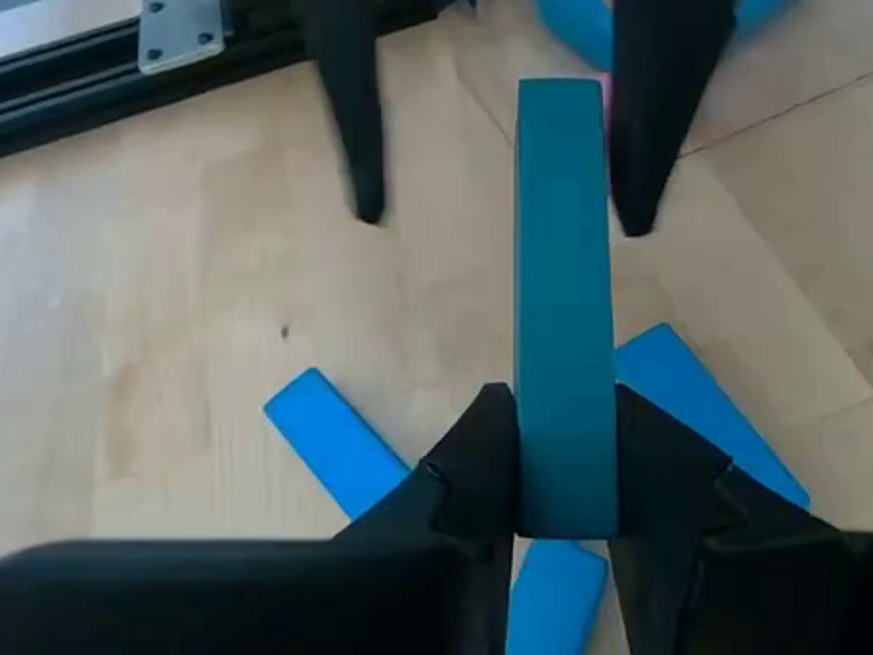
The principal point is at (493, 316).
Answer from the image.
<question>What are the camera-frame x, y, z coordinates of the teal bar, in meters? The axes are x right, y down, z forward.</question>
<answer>0.010, -0.008, 0.094</answer>
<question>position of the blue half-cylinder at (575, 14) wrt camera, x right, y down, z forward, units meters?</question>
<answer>0.043, -0.157, 0.320</answer>
